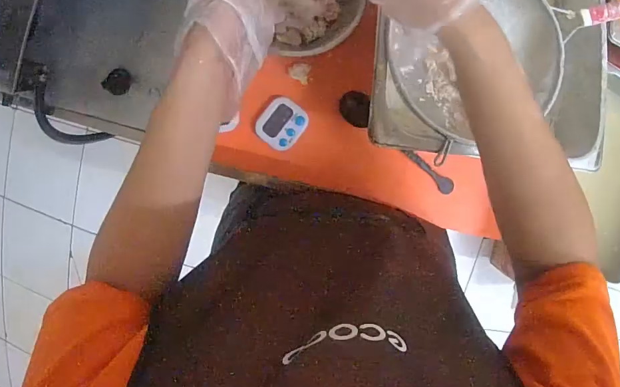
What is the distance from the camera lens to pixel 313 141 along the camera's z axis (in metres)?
0.569

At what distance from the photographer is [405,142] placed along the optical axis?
0.435 meters

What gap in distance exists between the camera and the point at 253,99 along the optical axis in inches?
21.79

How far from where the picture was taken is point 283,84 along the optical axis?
55.4 centimetres

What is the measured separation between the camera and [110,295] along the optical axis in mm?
308

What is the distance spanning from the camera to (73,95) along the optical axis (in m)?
0.551

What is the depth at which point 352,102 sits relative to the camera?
54.1 centimetres
